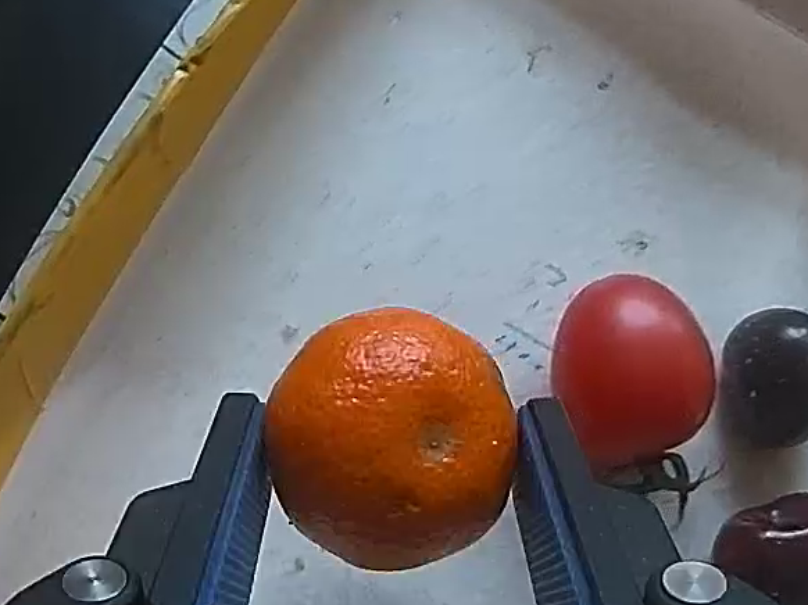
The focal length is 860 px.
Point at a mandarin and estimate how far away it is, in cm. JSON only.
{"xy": [386, 414], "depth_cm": 10.4}
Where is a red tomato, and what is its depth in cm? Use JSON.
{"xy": [633, 357], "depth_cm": 14.5}
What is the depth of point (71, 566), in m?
0.079
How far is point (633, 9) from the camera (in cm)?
20.3
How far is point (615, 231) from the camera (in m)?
0.183
